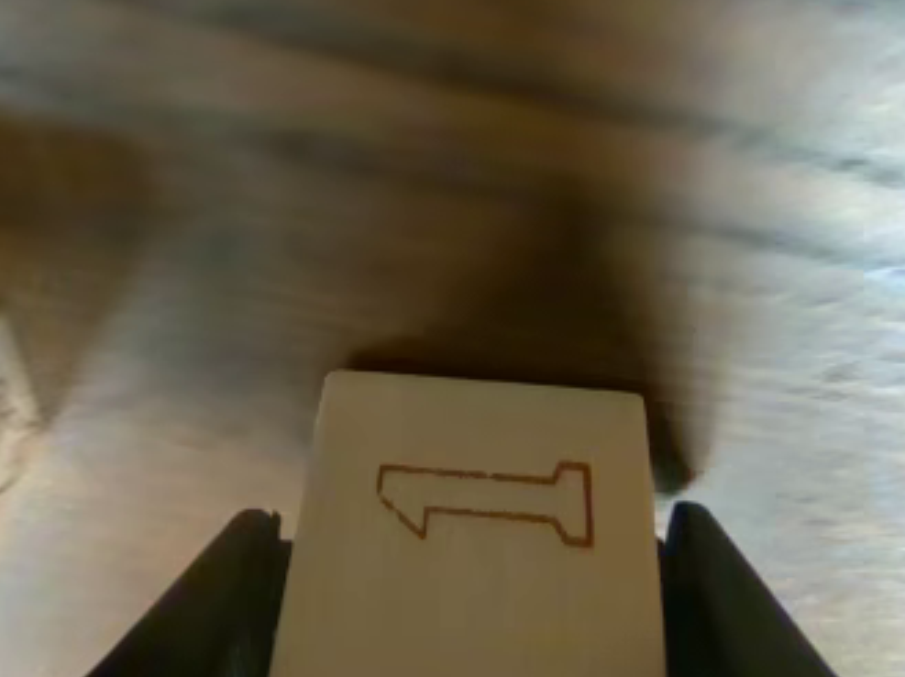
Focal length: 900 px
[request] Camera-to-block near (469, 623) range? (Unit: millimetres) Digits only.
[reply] 72
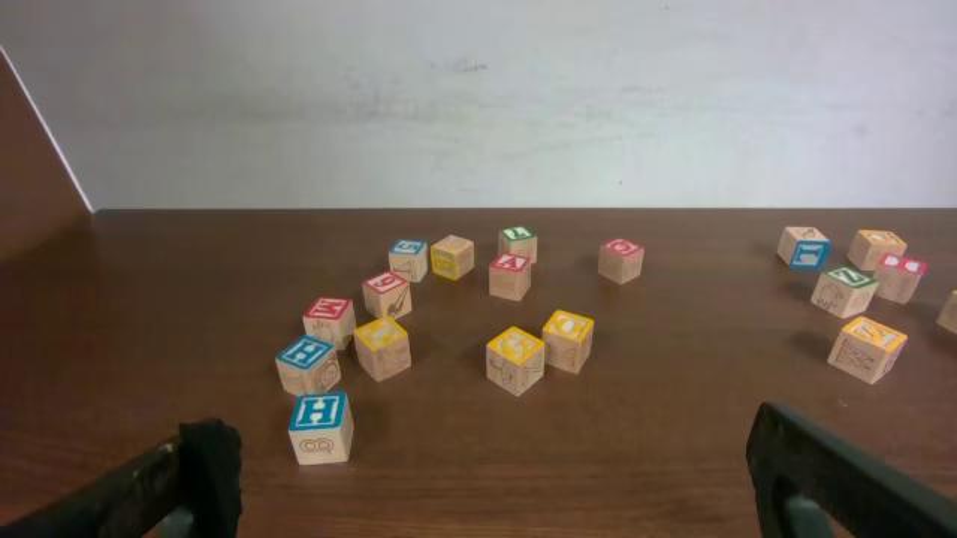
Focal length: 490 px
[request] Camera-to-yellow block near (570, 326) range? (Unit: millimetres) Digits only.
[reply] 356
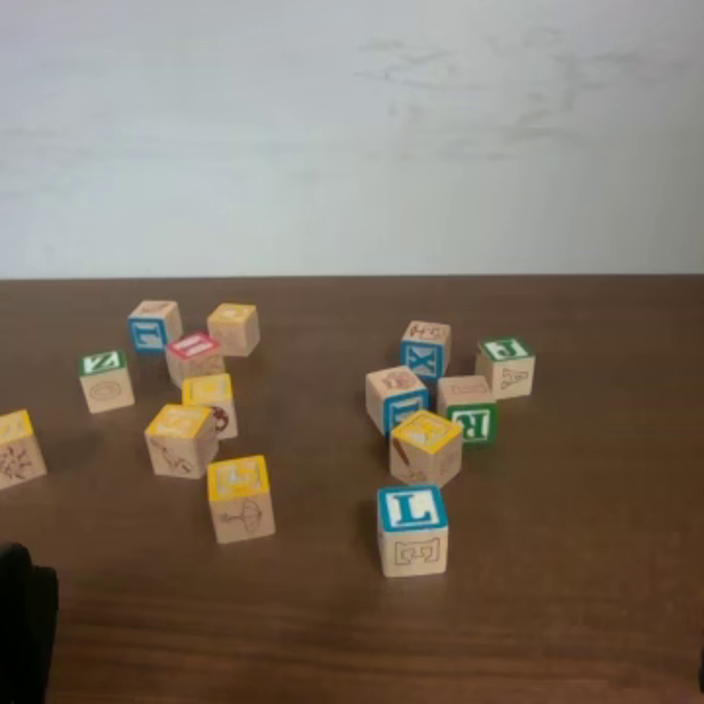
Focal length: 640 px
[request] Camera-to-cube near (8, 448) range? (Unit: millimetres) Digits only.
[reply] 373
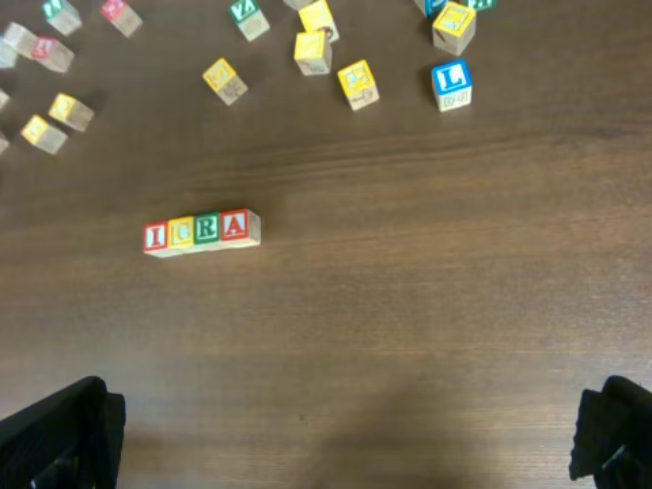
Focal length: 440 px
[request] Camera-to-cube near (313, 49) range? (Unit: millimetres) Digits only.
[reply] 458
